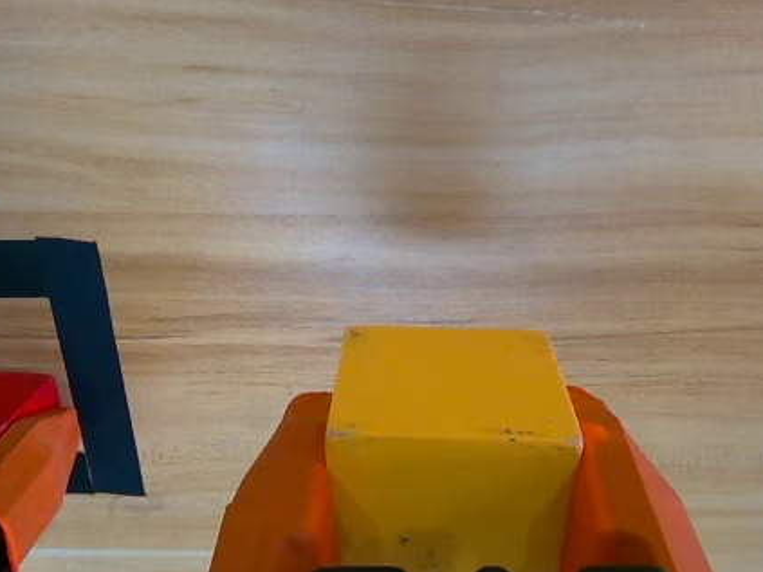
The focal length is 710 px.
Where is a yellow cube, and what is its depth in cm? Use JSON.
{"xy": [455, 435], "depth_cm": 11.3}
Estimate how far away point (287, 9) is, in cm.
19.7
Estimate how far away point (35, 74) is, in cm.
20.4
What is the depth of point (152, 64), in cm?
20.3
